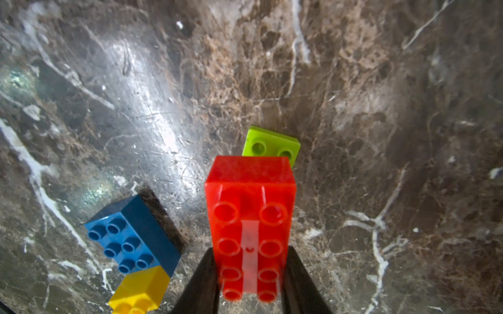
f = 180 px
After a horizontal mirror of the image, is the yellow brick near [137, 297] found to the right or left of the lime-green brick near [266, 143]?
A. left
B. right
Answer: B
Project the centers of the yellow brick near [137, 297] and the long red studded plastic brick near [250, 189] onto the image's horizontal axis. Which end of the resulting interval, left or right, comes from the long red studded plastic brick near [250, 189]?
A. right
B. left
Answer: A
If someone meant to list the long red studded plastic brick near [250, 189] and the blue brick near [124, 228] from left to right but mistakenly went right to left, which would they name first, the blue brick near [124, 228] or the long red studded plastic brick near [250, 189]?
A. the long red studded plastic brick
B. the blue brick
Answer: A
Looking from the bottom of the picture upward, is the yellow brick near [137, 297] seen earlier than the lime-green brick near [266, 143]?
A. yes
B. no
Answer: A
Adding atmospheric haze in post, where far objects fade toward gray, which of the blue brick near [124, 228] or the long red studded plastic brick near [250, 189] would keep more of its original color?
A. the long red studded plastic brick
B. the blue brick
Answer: A
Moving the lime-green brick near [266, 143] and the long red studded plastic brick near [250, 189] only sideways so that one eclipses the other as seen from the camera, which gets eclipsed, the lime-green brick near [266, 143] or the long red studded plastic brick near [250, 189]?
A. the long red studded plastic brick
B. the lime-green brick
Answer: B
